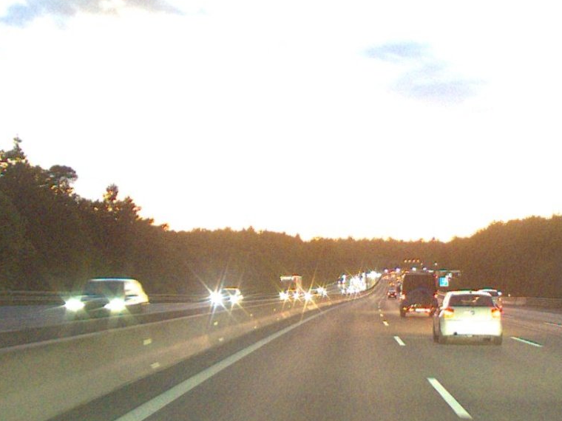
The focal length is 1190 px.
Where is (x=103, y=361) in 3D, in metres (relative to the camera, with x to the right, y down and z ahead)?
(-2.53, 2.08, 17.27)

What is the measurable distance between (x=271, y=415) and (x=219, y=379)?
587 centimetres

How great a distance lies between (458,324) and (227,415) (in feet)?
56.7

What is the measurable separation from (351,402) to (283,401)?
94 cm

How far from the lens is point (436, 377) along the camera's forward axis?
2119 cm

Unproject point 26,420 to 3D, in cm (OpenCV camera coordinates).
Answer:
(-267, 212, 1274)

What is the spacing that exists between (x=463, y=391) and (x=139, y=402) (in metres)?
5.12

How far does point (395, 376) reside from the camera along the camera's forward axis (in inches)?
841

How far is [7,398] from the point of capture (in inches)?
495

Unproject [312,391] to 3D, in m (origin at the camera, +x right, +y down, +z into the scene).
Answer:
(0.48, 2.62, 18.00)

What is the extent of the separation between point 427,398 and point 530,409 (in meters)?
1.88

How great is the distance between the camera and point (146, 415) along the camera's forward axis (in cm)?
1450

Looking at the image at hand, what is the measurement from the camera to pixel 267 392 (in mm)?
17842

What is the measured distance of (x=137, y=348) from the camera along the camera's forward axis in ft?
65.8

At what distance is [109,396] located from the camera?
16.8 metres

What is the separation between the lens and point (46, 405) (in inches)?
541

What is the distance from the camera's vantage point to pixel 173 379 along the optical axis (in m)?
20.2
